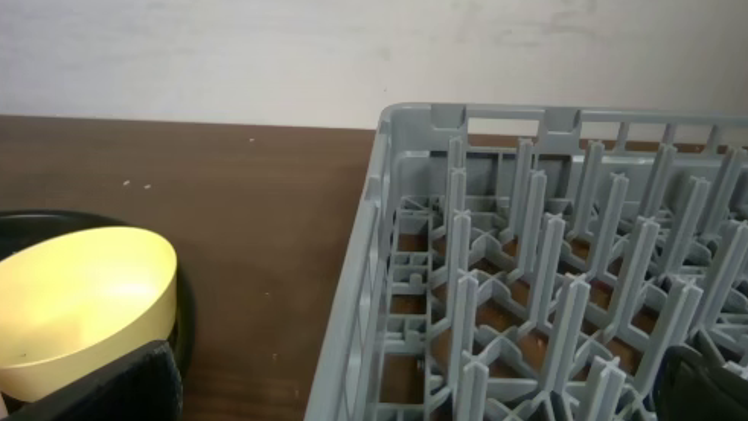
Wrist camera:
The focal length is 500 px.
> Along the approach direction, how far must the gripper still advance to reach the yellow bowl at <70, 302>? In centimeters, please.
20.2 centimeters
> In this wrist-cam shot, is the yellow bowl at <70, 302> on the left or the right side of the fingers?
left
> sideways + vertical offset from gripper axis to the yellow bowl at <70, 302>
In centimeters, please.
left 23.6 centimeters; down 14.1 centimeters
